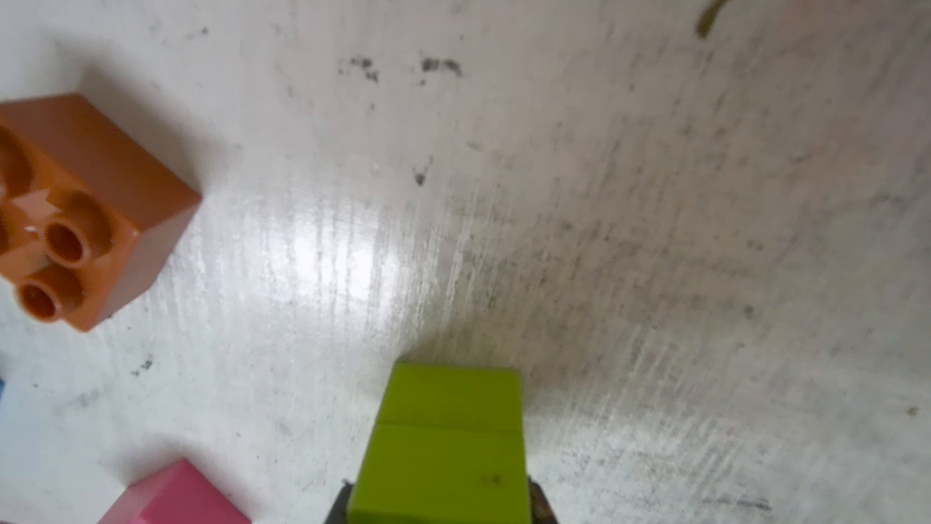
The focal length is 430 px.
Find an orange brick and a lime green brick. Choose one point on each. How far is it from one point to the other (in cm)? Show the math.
Orange brick: pixel (71, 209), depth ≈ 7.9 cm
Lime green brick: pixel (441, 492), depth ≈ 7.7 cm
Difference across the image ≈ 8.2 cm
Depth difference = 7.9 − 7.7 = 0.2 cm
Total distance = √(difference across the image² + depth difference²) = √(8.2² + 0.2²) = 8.2 cm
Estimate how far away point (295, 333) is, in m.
0.108
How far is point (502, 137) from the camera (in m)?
0.085
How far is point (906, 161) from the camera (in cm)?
8.1
